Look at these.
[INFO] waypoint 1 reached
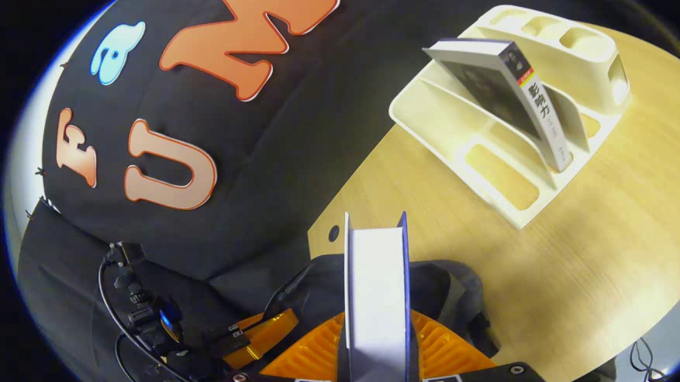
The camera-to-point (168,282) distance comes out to 718 millimetres.
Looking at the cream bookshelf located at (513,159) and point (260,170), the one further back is point (260,170).
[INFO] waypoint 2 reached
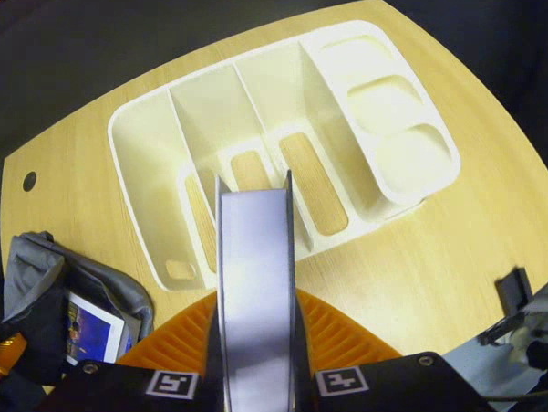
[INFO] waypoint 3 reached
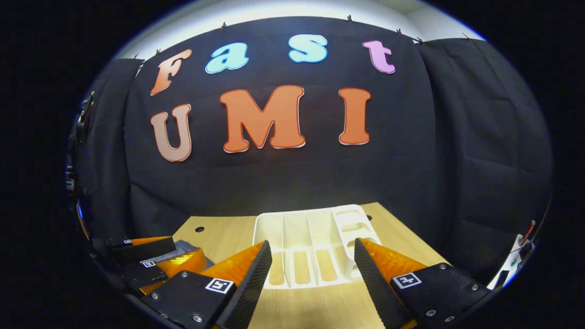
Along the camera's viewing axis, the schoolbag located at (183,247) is 484 millimetres out.
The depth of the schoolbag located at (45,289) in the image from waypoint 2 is 302 millimetres.
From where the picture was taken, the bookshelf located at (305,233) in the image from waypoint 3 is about 522 millimetres away.
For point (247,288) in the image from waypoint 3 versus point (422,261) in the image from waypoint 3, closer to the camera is point (247,288) in the image from waypoint 3.
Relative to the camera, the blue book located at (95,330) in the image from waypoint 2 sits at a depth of 353 millimetres.
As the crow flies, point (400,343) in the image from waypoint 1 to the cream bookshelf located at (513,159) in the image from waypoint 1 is 384 millimetres.
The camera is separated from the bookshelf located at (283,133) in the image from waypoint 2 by 440 millimetres.
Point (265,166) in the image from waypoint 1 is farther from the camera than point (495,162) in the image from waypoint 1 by 317 millimetres.
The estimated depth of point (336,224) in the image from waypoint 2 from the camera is 398 millimetres.
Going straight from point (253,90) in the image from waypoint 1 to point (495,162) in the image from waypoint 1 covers 546 millimetres.
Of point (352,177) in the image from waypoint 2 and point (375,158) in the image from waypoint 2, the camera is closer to point (375,158) in the image from waypoint 2.
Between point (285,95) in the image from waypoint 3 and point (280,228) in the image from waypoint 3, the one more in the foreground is point (280,228) in the image from waypoint 3.
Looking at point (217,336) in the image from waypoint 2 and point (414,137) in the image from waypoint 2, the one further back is point (414,137) in the image from waypoint 2.
